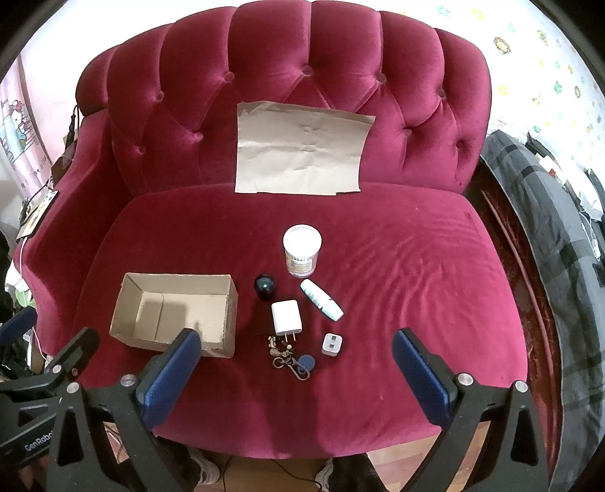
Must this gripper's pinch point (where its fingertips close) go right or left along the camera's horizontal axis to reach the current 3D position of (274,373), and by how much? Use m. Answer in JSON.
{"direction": "left", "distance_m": 0.039}

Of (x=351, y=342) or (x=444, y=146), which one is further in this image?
(x=444, y=146)

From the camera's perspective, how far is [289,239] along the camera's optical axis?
37.1 cm

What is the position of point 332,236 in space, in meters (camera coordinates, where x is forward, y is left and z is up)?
(0.471, -0.069, 0.052)

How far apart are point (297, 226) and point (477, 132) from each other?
0.609 metres

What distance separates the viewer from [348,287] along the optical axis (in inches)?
16.21

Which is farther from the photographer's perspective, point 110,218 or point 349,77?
point 110,218

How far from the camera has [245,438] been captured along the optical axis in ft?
0.892

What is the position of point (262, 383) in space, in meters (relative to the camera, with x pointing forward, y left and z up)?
(0.321, 0.055, -0.188)

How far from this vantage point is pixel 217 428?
27.6 cm

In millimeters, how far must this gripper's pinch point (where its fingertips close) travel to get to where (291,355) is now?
244

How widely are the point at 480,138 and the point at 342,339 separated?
26.90 inches

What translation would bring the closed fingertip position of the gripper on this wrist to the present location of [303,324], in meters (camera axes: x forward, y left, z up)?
(0.246, -0.007, -0.066)

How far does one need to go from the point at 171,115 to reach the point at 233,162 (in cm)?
21.4

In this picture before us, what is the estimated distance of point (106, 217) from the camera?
0.479 m

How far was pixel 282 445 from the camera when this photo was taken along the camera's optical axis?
0.270m

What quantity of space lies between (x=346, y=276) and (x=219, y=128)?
0.449 meters

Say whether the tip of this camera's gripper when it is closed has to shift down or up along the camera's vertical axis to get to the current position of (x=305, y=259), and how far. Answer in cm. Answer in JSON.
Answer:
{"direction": "up", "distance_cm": 4.0}

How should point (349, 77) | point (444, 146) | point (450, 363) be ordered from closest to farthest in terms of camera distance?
1. point (450, 363)
2. point (349, 77)
3. point (444, 146)

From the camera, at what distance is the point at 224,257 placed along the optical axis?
441 mm

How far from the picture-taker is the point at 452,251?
18.01 inches

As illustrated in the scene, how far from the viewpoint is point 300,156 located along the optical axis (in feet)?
1.717

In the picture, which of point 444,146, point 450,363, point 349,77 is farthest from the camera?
point 444,146

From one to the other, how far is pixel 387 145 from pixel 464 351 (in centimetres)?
50.6

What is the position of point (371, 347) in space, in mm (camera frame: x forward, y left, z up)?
(354, -121, -142)

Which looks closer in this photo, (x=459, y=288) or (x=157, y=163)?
(x=459, y=288)

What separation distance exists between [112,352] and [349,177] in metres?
0.667
